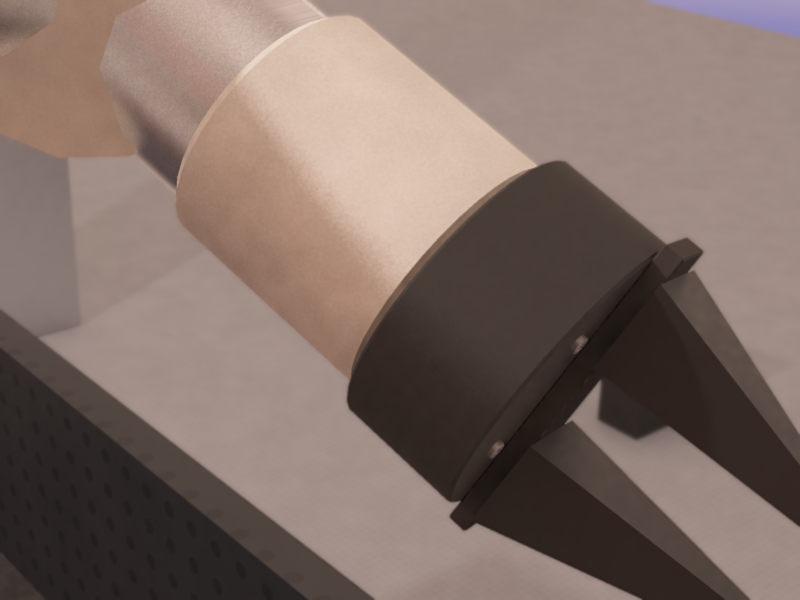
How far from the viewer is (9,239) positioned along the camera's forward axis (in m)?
2.290

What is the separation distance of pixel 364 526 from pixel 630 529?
1.577 m

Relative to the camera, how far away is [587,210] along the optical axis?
324 millimetres

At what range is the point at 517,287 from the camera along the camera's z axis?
0.309 m

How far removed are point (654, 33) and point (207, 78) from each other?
441.0 centimetres

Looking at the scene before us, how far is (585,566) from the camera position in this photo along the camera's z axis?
33.7 centimetres

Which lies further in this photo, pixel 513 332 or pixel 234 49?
pixel 234 49

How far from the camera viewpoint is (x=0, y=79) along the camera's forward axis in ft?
1.167

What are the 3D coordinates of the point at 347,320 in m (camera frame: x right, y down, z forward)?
(-0.013, 0.005, 0.330)

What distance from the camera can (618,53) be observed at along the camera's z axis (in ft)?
14.181

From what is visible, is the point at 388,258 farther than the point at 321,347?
No

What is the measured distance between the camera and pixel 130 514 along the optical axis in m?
0.623

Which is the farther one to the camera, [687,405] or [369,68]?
[369,68]

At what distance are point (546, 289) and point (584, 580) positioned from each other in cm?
153.3

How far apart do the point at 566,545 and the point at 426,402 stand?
0.178ft

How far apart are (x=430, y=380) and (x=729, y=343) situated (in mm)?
74

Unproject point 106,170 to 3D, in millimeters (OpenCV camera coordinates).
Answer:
(-683, -301, 3198)

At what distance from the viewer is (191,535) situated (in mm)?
578

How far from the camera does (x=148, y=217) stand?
2.930 meters

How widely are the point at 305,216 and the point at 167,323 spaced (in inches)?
85.18

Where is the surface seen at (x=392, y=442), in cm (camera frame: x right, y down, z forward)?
(-0.2, 3.5, 33.7)
